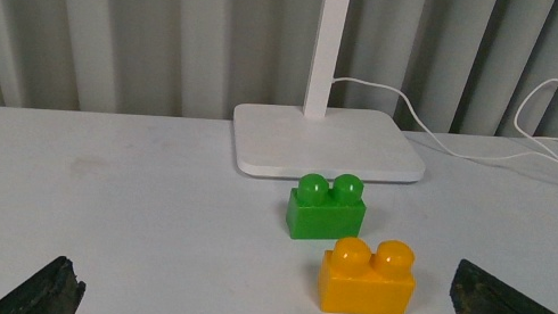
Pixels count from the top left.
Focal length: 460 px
With the gripper as reference, the yellow block at pixel (366, 277) sits to the right.
Ignoring sideways offset, the yellow block at pixel (366, 277) is ahead of the fingertips along the gripper's axis by 17.5 cm.
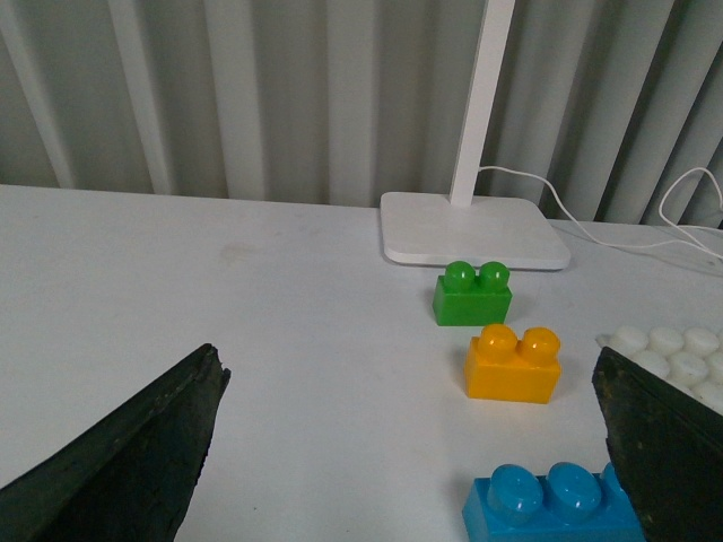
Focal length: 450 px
With the gripper as reference, the yellow block at pixel (514, 364) sits to the right.
Ignoring sideways offset, the yellow block at pixel (514, 364) is ahead of the fingertips along the gripper's axis by 17.6 cm.
